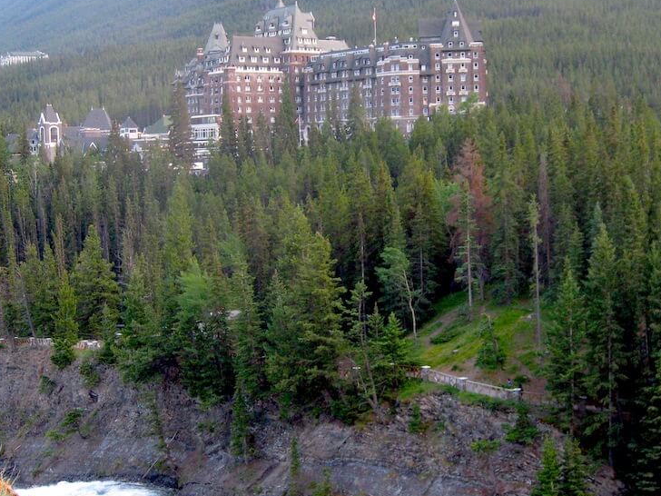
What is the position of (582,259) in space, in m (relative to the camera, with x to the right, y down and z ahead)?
(15.25, 0.69, 64.03)

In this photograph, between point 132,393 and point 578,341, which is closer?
point 578,341

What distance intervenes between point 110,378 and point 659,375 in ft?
138

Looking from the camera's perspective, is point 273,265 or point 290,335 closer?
point 290,335

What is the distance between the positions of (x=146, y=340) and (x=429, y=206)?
72.1 ft

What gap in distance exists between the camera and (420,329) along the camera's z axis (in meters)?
71.1

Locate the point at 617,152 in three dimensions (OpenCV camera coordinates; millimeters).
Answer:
(19410, -6467, 71276)

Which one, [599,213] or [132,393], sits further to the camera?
[132,393]

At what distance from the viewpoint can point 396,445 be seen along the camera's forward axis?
56.5 metres

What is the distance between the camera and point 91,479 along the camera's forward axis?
68590 millimetres

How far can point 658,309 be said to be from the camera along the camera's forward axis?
165 ft

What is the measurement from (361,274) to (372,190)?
701 centimetres

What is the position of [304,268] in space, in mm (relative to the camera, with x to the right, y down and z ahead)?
(-1508, 1199, 62800)

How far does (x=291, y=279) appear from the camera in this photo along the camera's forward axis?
7221cm

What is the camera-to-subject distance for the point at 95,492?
64.4 metres

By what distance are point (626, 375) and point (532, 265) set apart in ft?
63.7

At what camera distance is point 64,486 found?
6671 centimetres

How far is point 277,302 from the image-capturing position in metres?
66.8

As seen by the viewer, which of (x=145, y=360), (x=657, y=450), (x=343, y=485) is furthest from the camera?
(x=145, y=360)

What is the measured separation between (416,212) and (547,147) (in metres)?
10.9

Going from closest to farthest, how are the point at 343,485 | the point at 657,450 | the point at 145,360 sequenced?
the point at 657,450
the point at 343,485
the point at 145,360

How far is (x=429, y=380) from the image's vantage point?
59034 mm

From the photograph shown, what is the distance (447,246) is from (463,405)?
22725mm
